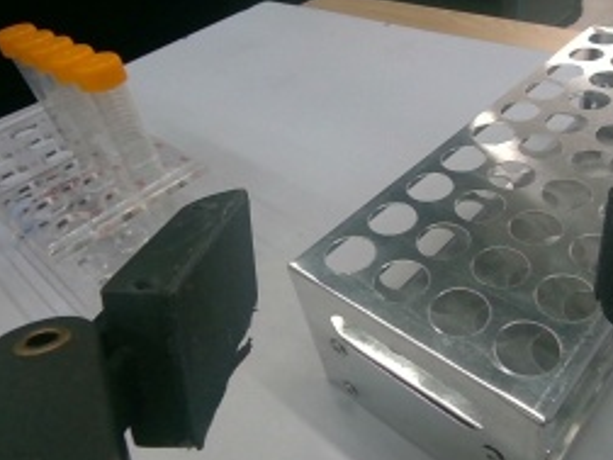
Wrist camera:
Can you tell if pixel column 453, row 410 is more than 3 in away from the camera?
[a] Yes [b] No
a

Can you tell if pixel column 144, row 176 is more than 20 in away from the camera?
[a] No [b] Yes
a

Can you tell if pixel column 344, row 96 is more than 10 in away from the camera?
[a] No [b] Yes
b

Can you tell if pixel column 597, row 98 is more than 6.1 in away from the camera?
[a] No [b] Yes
b

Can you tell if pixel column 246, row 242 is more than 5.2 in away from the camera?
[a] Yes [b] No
b

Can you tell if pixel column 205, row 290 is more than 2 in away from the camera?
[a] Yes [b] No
a

